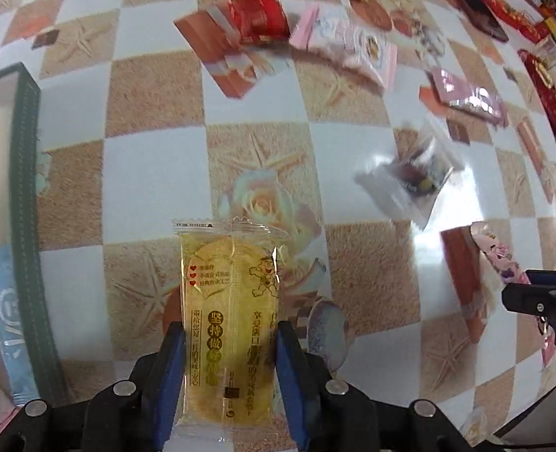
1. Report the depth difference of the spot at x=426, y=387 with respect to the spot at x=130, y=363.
32 mm
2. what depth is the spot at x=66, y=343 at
125 mm
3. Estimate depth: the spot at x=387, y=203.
177 mm
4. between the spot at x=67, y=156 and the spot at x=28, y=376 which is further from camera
the spot at x=67, y=156
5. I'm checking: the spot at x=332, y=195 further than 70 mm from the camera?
yes
